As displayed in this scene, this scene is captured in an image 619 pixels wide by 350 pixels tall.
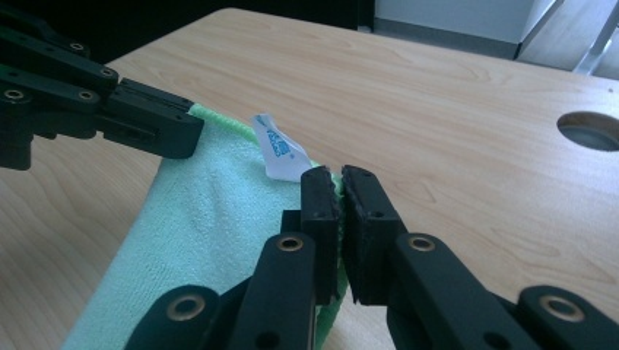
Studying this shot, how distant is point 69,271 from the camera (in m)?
0.216

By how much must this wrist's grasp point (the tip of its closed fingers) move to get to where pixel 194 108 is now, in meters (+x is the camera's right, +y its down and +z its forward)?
(-0.063, -0.040, 0.037)

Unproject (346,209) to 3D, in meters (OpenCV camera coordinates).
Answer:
(0.011, 0.010, 0.092)

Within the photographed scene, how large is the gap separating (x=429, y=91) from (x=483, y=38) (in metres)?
1.372

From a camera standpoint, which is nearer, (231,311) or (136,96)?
(231,311)

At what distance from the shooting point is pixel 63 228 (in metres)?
0.245

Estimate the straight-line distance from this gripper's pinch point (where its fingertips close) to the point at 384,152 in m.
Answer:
0.158

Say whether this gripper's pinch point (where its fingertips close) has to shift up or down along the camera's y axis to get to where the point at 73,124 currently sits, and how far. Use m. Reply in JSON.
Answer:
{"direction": "up", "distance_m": 0.029}

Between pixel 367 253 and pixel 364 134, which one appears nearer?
pixel 367 253

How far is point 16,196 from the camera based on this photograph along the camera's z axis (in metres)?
0.278

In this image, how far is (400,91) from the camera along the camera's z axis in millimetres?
315

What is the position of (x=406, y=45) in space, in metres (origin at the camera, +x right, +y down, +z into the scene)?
(0.118, -0.156, 0.380)

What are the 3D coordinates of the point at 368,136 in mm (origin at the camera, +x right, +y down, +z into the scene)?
(52, -34, 274)

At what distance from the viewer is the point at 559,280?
172 millimetres

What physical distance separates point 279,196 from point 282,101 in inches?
9.47

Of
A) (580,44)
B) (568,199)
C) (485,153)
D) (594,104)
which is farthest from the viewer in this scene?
(580,44)

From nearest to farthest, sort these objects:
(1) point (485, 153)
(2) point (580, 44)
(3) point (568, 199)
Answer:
(3) point (568, 199) < (1) point (485, 153) < (2) point (580, 44)

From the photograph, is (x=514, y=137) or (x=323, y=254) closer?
(x=323, y=254)

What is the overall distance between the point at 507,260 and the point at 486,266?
0.013 metres

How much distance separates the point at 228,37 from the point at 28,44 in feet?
1.186

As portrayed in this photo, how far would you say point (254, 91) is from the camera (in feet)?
1.149

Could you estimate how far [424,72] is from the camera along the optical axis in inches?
13.15

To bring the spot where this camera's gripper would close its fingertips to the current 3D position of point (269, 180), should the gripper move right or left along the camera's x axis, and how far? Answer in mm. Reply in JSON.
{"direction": "left", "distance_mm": 22}

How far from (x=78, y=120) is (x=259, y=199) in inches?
3.35

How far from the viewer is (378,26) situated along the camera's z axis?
67.31 inches

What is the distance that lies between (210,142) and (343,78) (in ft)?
0.802

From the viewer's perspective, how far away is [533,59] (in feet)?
4.450
